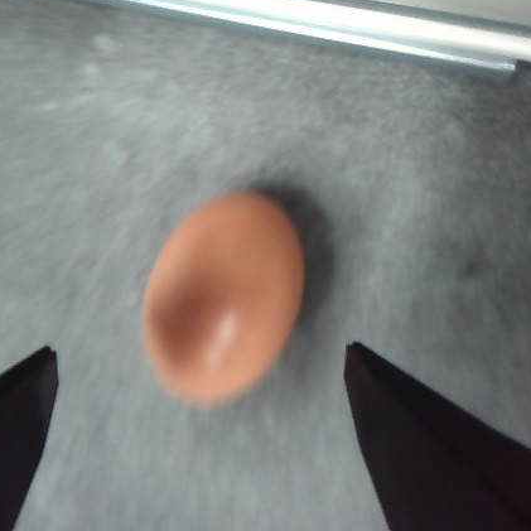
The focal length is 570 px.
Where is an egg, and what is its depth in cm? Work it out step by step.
Location: (222, 298)
Edge pixels: (174, 393), (271, 199)
Size in pixels = √((271 - 174)² + (393 - 199)²) = 217 px
Real size ≈ 6.0 cm
Distance = focal length × real size / size in pixels = 570 × 6.0 / 217 = 15.8 cm
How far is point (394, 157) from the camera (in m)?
0.180
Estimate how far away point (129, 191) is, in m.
0.200
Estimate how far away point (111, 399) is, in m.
0.187
